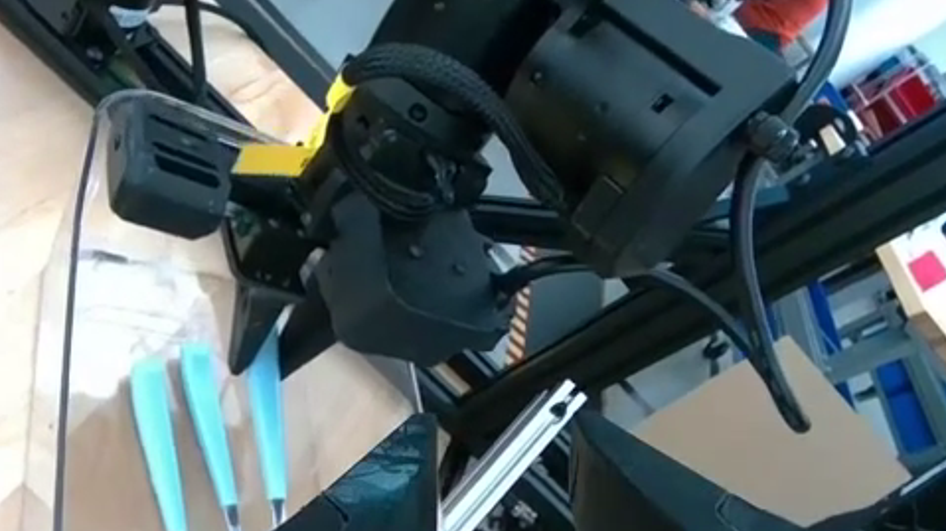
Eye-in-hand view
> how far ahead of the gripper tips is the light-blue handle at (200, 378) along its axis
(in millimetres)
215
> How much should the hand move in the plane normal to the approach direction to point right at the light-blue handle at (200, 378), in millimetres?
left by 136 / down by 83
